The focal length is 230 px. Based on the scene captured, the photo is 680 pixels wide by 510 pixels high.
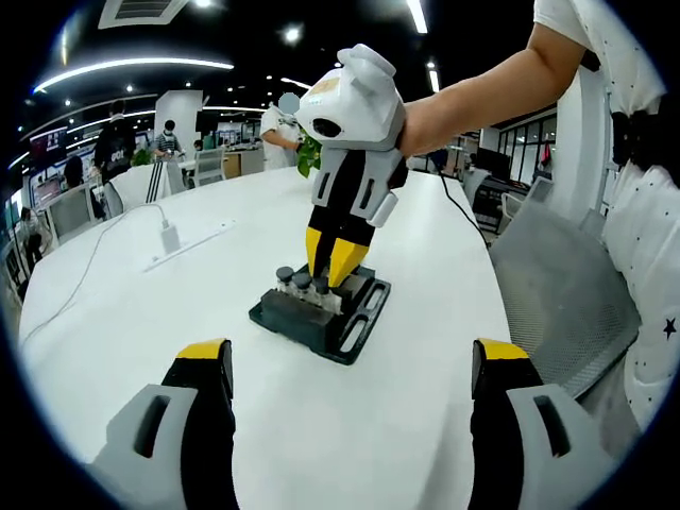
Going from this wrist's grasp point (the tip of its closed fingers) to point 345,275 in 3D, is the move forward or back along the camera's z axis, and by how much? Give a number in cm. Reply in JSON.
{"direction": "forward", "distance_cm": 8.3}

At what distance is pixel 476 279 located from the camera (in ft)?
1.164

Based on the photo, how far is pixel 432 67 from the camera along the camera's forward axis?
325.0 cm

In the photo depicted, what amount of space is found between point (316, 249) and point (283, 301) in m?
0.065

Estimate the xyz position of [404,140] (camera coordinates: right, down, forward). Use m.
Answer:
(0.047, -0.091, 0.171)

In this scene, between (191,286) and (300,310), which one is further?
(191,286)

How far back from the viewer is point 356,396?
0.169 metres

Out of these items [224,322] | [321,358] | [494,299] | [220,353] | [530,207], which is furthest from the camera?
[530,207]

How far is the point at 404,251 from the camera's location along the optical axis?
1.430 ft

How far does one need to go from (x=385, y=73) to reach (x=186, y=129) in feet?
21.656

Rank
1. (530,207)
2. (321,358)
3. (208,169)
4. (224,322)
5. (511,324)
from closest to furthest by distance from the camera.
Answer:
(321,358) < (224,322) < (511,324) < (530,207) < (208,169)

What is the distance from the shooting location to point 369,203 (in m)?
0.179

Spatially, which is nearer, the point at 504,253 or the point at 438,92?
the point at 438,92

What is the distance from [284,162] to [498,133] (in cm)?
653.9

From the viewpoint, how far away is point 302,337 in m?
0.211

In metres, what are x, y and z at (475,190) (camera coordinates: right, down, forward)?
(1.637, -0.745, 2.509)

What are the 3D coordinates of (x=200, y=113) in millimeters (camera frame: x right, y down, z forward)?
(-2622, -2388, 2783)

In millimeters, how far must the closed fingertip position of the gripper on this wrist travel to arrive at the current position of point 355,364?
104

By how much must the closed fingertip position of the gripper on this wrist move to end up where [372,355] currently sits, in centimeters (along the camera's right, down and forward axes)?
(2.1, 5.3, 9.8)

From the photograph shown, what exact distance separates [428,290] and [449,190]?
0.958 m

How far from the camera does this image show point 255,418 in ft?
0.447

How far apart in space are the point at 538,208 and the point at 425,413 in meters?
0.444

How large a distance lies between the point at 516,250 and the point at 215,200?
90.7 centimetres

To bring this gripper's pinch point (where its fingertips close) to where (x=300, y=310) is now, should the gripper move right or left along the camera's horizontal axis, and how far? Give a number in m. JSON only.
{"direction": "left", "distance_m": 0.050}

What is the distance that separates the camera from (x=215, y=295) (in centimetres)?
26.9

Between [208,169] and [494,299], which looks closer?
[494,299]

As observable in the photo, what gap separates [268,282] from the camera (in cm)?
31.4
